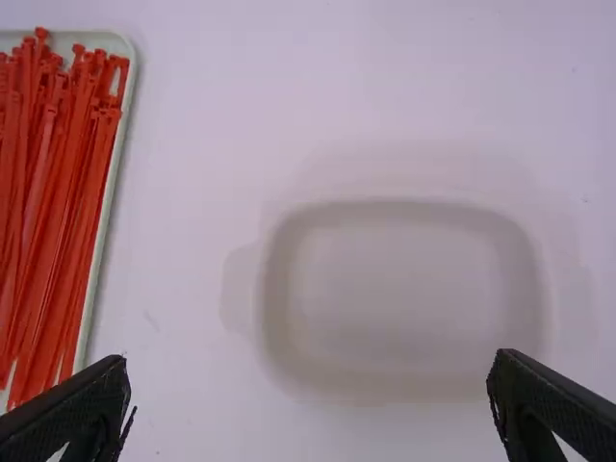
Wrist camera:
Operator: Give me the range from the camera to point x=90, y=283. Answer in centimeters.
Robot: Approximately 30.7 centimeters.
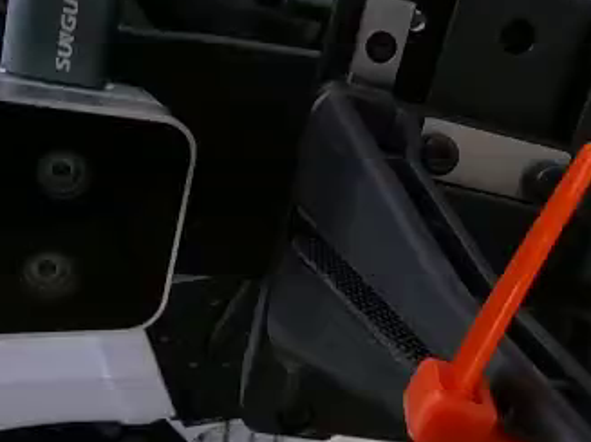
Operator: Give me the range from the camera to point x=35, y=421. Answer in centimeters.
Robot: Approximately 26.1 centimeters.
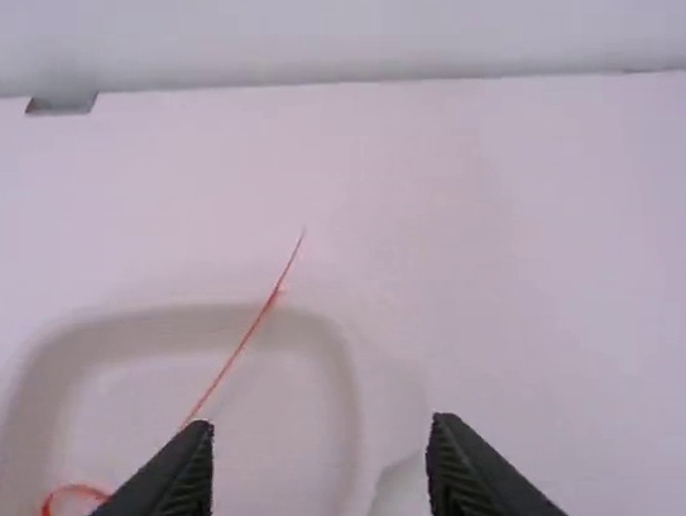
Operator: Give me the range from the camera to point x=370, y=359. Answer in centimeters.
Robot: Approximately 27.4 centimeters.
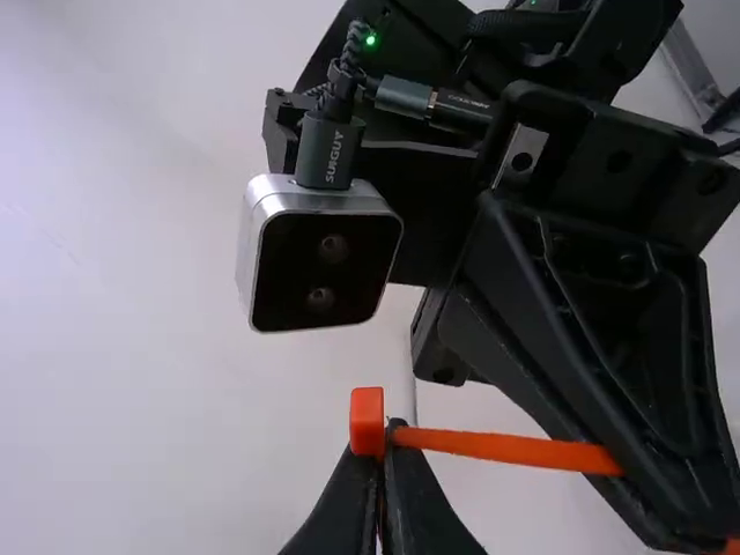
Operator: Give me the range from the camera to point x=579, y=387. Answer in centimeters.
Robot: Approximately 9.4 centimeters.
